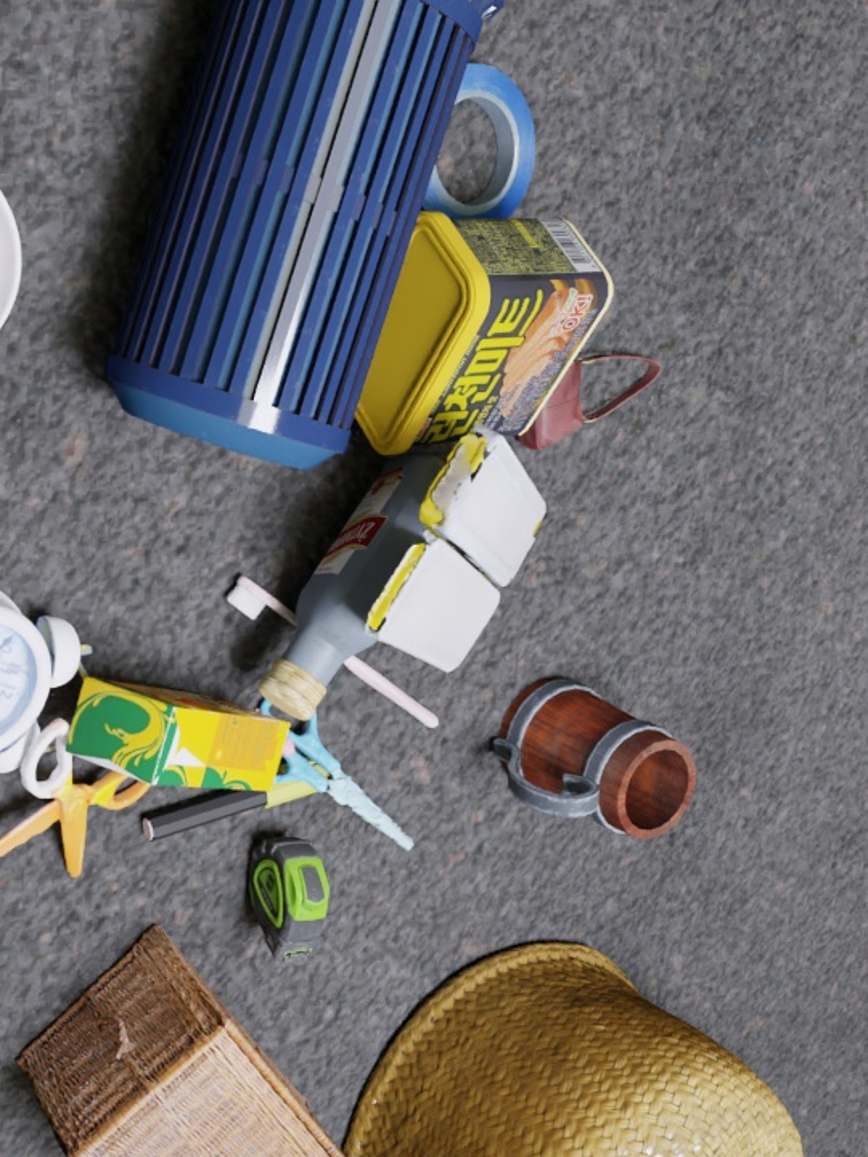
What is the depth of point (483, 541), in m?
0.834
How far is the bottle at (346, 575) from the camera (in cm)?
83.8
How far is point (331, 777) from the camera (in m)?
0.882
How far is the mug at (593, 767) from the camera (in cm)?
95.2
